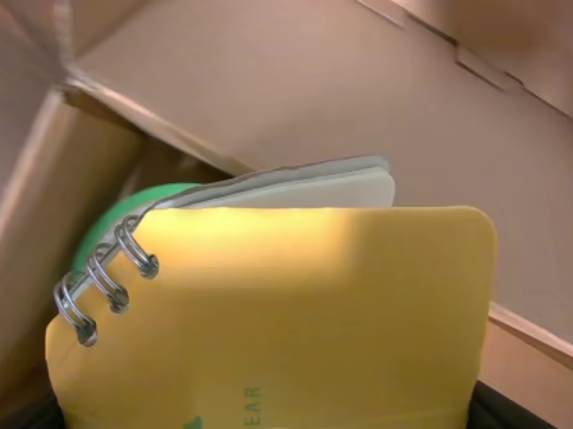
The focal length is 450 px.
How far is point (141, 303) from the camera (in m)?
0.08
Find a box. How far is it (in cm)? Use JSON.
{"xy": [525, 108], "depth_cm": 20.8}
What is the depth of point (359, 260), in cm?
8.2
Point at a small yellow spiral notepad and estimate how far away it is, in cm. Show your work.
Pixel: (271, 383)
Edge pixels: (46, 354), (479, 354)
Size in pixels = 479 - 46 = 433 px
Physical size ~ 8.2 cm
Distance from the camera = focal length * physical size / size in pixels = 450 * 8.2 / 433 = 8.5 cm
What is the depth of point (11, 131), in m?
0.21
